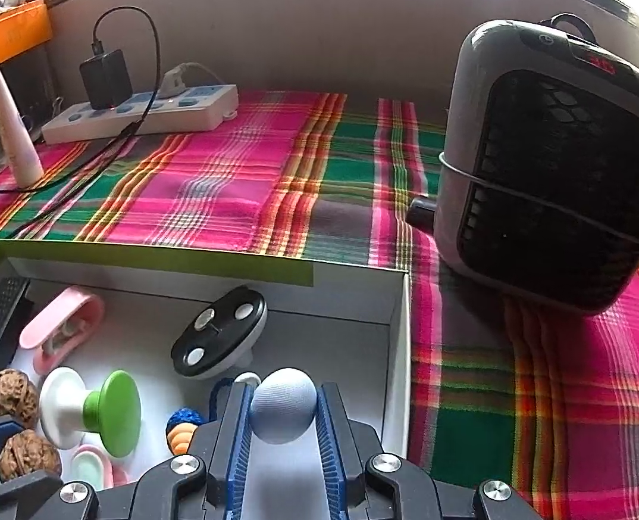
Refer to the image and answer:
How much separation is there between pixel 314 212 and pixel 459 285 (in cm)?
9.5

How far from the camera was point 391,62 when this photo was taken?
41.0 cm

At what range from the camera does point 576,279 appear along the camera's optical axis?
0.145 metres

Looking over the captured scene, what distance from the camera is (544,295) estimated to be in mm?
158

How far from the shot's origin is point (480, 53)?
11.8 centimetres

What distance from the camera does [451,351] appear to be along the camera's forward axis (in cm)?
15.5

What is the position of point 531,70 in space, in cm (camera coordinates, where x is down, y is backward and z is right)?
(-7.2, -10.7, 8.0)

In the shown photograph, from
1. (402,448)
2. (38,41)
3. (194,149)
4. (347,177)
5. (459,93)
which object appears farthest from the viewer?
(38,41)

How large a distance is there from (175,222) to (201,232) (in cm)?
2.4

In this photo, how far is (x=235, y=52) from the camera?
427mm

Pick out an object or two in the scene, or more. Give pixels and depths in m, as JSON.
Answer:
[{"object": "pale blue-white ball", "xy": [284, 406], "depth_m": 0.102}, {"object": "grey heater", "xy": [556, 164], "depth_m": 0.122}, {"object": "power strip", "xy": [178, 118], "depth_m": 0.319}]

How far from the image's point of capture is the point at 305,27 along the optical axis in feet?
1.301

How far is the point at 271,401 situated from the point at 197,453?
2.9cm

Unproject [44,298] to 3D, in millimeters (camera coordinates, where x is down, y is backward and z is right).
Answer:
(19, -170, -161)

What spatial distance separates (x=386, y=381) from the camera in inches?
5.61

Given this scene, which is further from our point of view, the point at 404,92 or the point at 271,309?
the point at 404,92

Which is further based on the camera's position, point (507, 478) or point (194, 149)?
point (194, 149)

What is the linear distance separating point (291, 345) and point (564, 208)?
134 mm
